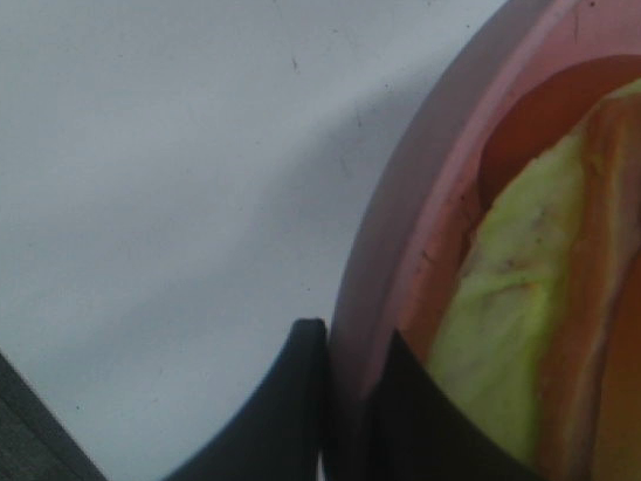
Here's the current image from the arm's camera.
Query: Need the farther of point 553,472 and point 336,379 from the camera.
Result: Point 553,472.
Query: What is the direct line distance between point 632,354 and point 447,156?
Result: Approx. 56 mm.
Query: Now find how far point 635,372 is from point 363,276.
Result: Approx. 57 mm.
